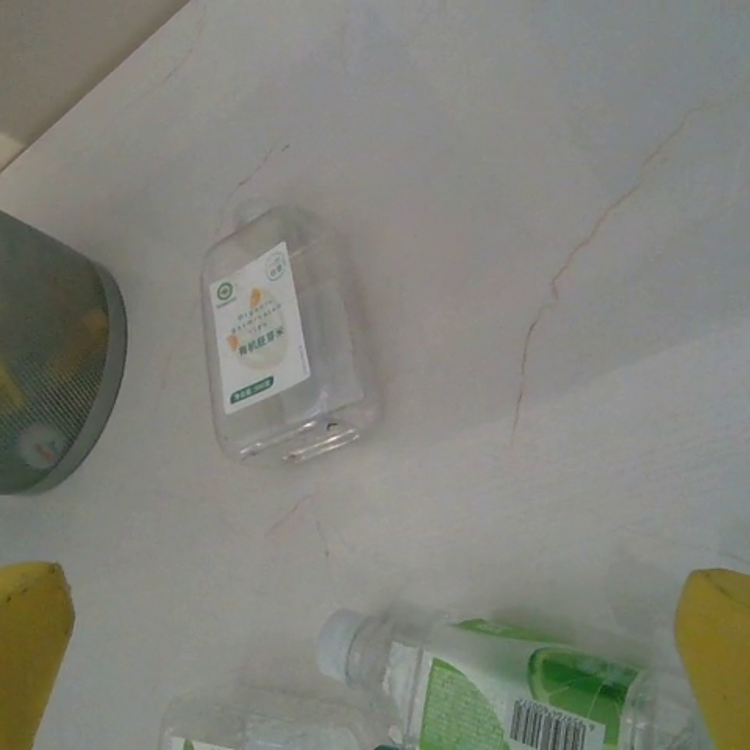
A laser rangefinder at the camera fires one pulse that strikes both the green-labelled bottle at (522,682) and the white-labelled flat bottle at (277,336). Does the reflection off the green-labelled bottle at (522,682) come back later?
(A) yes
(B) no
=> (B)
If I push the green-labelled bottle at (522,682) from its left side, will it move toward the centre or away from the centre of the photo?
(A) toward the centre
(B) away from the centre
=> (B)
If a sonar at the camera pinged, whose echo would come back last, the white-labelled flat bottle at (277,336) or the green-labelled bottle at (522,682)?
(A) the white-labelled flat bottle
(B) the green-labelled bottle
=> (A)
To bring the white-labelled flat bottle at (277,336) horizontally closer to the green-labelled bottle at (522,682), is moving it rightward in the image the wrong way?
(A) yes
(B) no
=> (B)
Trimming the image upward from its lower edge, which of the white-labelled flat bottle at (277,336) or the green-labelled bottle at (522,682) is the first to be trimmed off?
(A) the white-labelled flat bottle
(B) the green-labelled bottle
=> (B)
